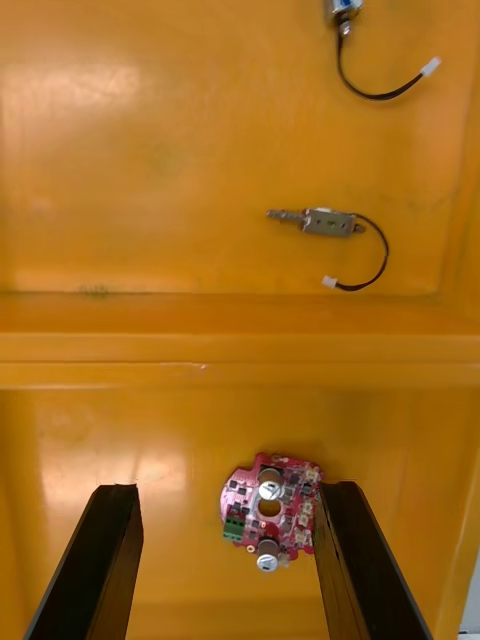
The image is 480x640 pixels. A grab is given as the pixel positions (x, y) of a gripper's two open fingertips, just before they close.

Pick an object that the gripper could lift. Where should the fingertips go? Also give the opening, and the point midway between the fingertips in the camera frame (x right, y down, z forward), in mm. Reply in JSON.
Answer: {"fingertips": [[389, 64], [411, 109]], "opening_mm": 28, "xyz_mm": [97, -127, 221]}

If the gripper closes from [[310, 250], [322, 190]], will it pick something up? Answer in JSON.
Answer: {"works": true}

